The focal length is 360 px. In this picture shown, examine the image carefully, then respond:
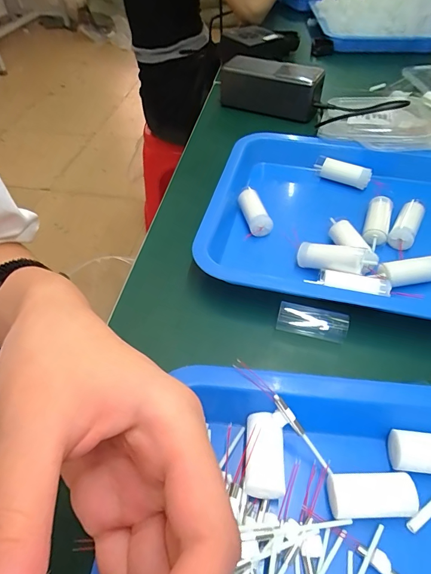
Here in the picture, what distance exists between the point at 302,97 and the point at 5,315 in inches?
16.91

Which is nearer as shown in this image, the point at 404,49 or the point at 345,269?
the point at 345,269

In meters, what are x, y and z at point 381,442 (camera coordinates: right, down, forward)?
(0.098, 0.092, 0.213)

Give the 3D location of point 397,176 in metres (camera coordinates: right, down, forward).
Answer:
(0.196, -0.119, 0.391)

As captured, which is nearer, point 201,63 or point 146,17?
point 201,63

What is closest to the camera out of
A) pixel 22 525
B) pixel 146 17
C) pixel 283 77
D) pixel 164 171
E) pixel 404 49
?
pixel 22 525

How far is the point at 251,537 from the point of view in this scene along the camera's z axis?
170 millimetres

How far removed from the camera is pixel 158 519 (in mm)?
123

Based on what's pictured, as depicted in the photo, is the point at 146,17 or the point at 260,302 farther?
the point at 146,17

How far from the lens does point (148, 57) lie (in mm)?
903

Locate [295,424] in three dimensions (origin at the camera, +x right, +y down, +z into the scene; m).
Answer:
(0.044, 0.076, 0.200)

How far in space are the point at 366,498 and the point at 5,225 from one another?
0.30m

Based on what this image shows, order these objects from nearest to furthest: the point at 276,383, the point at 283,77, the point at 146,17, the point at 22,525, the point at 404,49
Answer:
the point at 22,525
the point at 276,383
the point at 283,77
the point at 404,49
the point at 146,17

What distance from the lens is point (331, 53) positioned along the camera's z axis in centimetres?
65.5

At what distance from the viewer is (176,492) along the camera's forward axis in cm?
10.1

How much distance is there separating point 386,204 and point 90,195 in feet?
5.16

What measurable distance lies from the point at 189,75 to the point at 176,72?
0.07 m

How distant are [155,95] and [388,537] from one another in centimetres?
100.7

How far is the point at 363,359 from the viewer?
257mm

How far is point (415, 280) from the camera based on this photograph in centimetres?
28.8

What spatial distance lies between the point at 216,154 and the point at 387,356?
12.97 inches

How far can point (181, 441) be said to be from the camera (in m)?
0.11

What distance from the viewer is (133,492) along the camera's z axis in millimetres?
124
